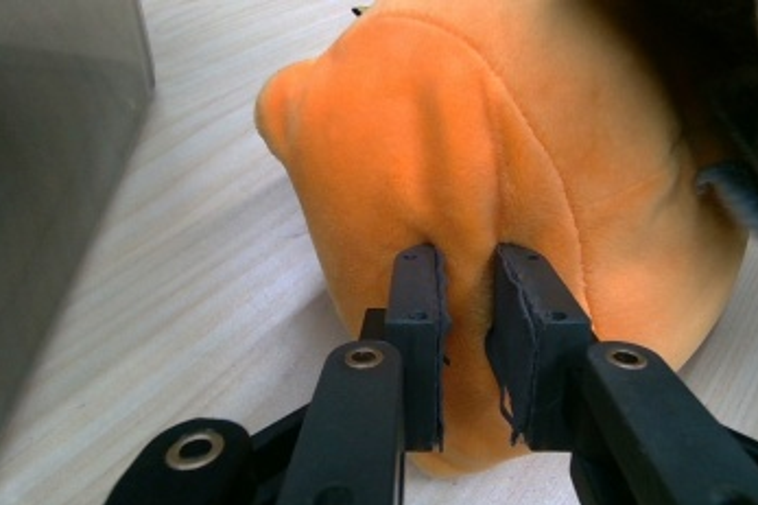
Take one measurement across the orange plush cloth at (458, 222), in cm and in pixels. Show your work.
Actual size ≈ 10.1 cm
Edges: (330, 291), (679, 105)
Size in the image = √((679 − 330)² + (291 − 105)²) = 395 px
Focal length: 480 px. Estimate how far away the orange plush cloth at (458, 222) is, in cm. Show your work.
Distance from the camera = focal length × actual size / size in the image = 480 × 10.1 / 395 = 12.3 cm
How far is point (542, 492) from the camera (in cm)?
14.5
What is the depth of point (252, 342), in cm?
15.3
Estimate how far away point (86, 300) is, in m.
0.150
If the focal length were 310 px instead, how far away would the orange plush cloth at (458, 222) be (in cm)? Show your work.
Distance from the camera = focal length × actual size / size in the image = 310 × 10.1 / 395 = 7.9 cm
